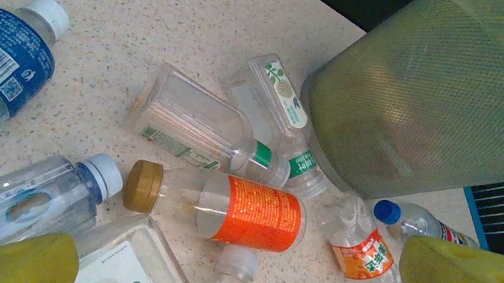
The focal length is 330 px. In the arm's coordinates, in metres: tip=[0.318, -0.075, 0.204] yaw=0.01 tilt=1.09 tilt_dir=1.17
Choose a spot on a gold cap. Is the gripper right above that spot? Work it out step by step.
Gold cap: at (143, 186)
Where the gripper would land: (92, 274)
Gap right in the picture ~ 0.028 m
Gap up in the picture ~ 0.062 m
Picture right, in the arm's axes = (cos(yaw), sin(yaw)) = (cos(0.01), sin(0.01)) = (1.000, 0.010)
Picture up, in the arm's axes = (-sin(yaw), cos(yaw)) = (-0.010, 1.000)
Move = gap right * picture right + gap up * picture up = 0.028 * (1.000, 0.010) + 0.062 * (-0.010, 1.000) = (0.027, 0.062) m
New position = tip + move = (0.318, -0.075) + (0.027, 0.062) = (0.345, -0.013) m
Length of the move = sqrt(0.027**2 + 0.062**2) = 0.068 m
Lined up (within 0.02 m)? 0.068 >= 0.02, so no
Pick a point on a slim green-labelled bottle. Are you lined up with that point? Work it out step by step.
Slim green-labelled bottle: at (284, 114)
Where the gripper would land: (92, 274)
Gap right in the picture ~ 0.159 m
Gap up in the picture ~ 0.160 m
Picture right, in the arm's axes = (cos(yaw), sin(yaw)) = (cos(0.01), sin(0.01)) = (1.000, 0.010)
Picture up, in the arm's axes = (-sin(yaw), cos(yaw)) = (-0.010, 1.000)
Move = gap right * picture right + gap up * picture up = 0.159 * (1.000, 0.010) + 0.160 * (-0.010, 1.000) = (0.157, 0.162) m
New position = tip + move = (0.318, -0.075) + (0.157, 0.162) = (0.475, 0.087) m
Length of the move = sqrt(0.157**2 + 0.162**2) = 0.226 m
Lined up (within 0.02 m)? 0.226 >= 0.02, so no
